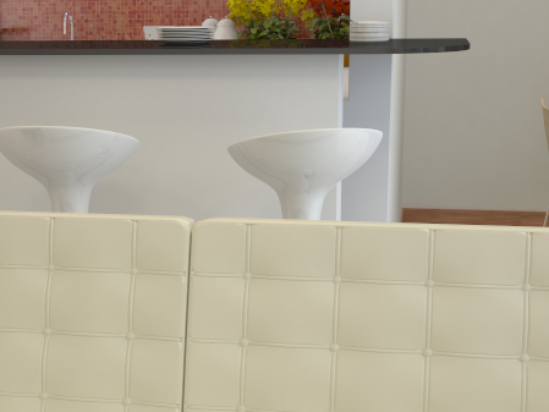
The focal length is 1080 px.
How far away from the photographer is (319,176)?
10.2ft

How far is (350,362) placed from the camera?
2153mm

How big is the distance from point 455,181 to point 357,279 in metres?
4.58

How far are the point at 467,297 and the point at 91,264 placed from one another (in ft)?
2.51

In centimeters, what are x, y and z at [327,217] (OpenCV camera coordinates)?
(17, 4, 362)

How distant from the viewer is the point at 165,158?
12.0 ft

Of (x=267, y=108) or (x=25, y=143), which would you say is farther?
(x=267, y=108)

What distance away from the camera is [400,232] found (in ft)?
7.09

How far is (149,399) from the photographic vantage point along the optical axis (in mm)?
2198

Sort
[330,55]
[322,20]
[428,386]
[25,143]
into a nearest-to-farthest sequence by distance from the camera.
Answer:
[428,386], [25,143], [330,55], [322,20]

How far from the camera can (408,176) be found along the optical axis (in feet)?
21.9

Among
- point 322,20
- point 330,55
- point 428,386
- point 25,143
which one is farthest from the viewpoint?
point 322,20

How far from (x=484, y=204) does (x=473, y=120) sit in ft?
1.69

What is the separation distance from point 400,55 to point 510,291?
10.6 feet

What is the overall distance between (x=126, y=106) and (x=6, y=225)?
4.67 ft

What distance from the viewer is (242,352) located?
2186 millimetres

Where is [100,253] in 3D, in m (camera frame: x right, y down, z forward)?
(-0.36, 0.10, 2.24)

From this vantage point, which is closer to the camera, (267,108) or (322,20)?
(267,108)

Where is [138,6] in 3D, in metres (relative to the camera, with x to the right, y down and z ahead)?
(-0.84, -1.24, 6.72)

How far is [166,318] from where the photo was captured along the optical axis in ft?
7.23

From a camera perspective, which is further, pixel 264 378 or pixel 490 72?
pixel 490 72

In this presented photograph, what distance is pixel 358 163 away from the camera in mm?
3146

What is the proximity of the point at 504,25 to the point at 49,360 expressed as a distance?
15.7 feet
